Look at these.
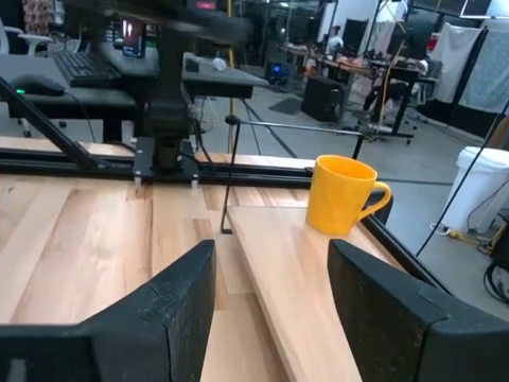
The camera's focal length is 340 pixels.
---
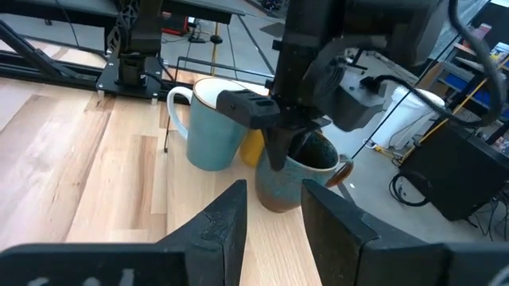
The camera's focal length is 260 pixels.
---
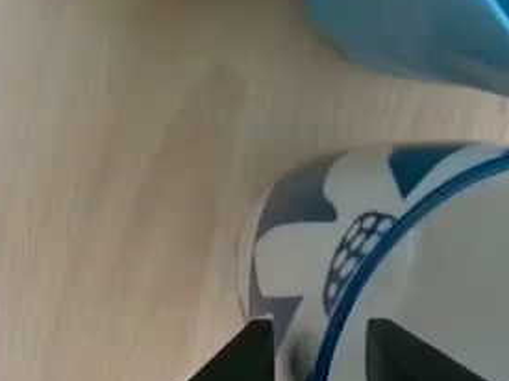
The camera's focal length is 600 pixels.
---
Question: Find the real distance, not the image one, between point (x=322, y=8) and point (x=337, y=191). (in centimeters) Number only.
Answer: 8.3

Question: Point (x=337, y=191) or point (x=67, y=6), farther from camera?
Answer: point (x=67, y=6)

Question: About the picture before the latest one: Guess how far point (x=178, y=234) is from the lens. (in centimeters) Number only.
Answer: 6.2

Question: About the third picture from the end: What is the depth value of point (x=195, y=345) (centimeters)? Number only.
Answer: 7.7

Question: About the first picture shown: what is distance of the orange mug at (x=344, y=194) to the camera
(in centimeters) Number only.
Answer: 47.6

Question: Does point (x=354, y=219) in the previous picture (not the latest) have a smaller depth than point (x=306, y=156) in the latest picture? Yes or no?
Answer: Yes.

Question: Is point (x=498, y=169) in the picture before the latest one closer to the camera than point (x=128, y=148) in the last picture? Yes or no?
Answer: No.

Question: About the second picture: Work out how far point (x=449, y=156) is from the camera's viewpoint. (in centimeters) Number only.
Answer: 186.6

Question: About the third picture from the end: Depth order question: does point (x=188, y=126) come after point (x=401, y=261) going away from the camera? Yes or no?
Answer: Yes.

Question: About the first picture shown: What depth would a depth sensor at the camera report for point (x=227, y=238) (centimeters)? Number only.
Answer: 53.0

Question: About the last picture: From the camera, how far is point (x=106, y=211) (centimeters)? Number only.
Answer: 19.1

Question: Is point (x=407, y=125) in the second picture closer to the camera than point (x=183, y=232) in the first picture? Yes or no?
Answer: No.

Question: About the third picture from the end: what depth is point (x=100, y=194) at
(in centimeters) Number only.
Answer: 57.4

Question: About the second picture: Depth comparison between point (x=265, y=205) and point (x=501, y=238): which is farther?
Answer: point (x=501, y=238)

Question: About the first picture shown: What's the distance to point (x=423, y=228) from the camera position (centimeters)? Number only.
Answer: 243.8

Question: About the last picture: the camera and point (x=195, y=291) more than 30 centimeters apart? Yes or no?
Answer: No.

